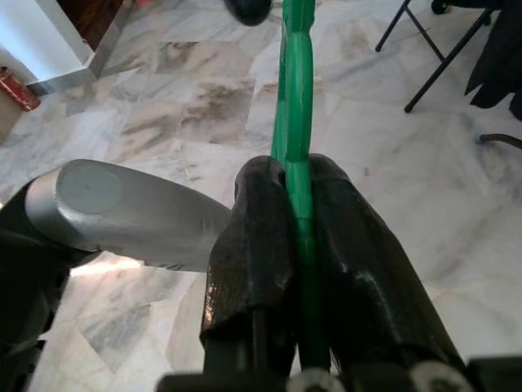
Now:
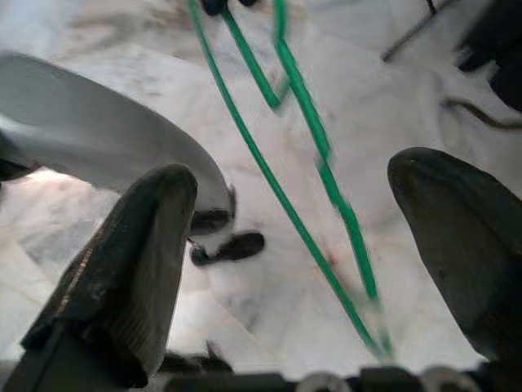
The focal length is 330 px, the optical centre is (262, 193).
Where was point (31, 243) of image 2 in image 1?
[93, 333]
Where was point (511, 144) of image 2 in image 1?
out of view
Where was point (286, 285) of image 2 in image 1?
hidden
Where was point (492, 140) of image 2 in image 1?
out of view
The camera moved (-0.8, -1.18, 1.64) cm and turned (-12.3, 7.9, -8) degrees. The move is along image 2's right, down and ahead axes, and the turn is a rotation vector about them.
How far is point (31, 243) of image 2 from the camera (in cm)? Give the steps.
Same point in image 1: (93, 333)
Lens distortion: small
Corrected for the turn = (93, 333) rotated by (12.3, -7.9, 8) degrees = (29, 236)
Parallax in y = 236 - 243 = -7 px, too small to triangulate
Estimated depth ~ 77.6 cm
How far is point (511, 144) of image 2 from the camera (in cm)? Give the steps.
Same point in image 1: out of view, so can't triangulate
Estimated depth ~ 84.8 cm
